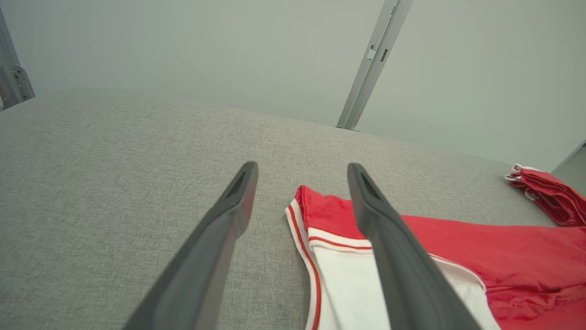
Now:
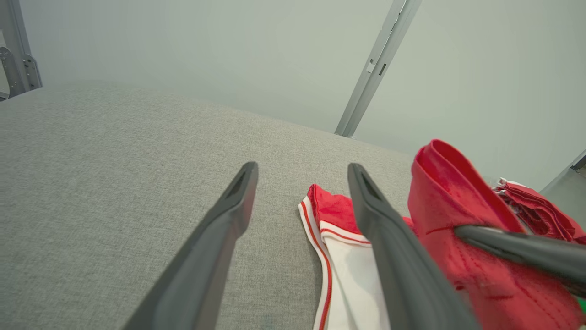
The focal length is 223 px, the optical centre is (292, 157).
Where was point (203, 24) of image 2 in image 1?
[193, 19]
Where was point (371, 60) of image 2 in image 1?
[371, 46]
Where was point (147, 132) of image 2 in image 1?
[138, 141]
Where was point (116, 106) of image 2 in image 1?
[105, 115]
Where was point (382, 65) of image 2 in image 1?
[383, 51]
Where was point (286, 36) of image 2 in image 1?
[281, 26]
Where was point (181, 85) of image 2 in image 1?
[175, 85]
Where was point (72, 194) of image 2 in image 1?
[58, 218]
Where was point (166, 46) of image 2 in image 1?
[156, 46]
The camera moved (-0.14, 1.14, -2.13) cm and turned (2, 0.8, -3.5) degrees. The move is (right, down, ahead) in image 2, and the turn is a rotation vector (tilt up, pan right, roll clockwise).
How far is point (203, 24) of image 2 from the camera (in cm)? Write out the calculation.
Match in image 1: (193, 19)
Lens distortion: small
Corrected for the turn = (193, 19) rotated by (-2, -0.8, 3.5) degrees = (200, 23)
Disparity in x = 200 - 203 = -3 px, too small to triangulate
Depth ≈ 59.8 cm
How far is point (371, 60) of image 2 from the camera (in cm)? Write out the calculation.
Match in image 1: (371, 46)
Lens distortion: small
Corrected for the turn = (371, 46) rotated by (-2, -0.8, 3.5) degrees = (373, 61)
Disparity in x = 373 - 371 = 2 px, too small to triangulate
Depth ≈ 67.2 cm
